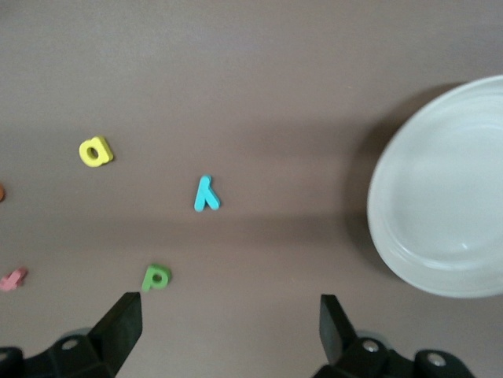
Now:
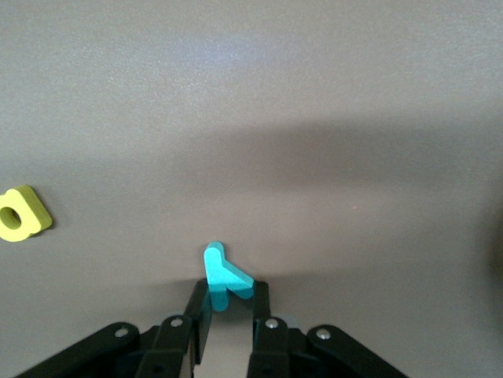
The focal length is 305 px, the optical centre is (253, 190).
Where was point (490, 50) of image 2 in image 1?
[345, 86]
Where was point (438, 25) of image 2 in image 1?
[321, 71]
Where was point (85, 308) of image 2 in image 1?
[127, 208]
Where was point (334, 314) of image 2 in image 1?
[265, 218]
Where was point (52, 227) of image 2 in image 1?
[113, 160]
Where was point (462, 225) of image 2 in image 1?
[332, 174]
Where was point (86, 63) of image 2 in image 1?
[140, 73]
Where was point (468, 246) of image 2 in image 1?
[335, 185]
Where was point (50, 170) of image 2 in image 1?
[115, 128]
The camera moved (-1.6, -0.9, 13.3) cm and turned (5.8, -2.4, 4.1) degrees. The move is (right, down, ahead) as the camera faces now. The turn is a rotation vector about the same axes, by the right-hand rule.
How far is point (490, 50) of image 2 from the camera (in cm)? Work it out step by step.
Same point in image 1: (345, 86)
Lens distortion: small
Corrected for the turn = (345, 86) rotated by (-5.8, 2.4, -4.1) degrees = (350, 112)
Shift in x = 350 - 490 = -140 px
Pixels from centre = 350 - 253 = 97 px
Depth = (focal length * move right - pixels from centre * move ahead) / shift = (305 * (-1.6) - 97 * 13.3) / (-140) = (-488 - 1290.1) / (-140) = -1778.1 / (-140) = 12.7 cm
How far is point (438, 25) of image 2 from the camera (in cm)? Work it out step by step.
Same point in image 1: (321, 71)
Lens distortion: small
Corrected for the turn = (321, 71) rotated by (-5.8, 2.4, -4.1) degrees = (325, 100)
Shift in x = 325 - 438 = -113 px
Pixels from centre = 325 - 253 = 72 px
Depth = (focal length * move right - pixels from centre * move ahead) / shift = (305 * (-1.6) - 72 * 13.3) / (-113) = (-488 - 957.6) / (-113) = -1445.6 / (-113) = 12.8 cm
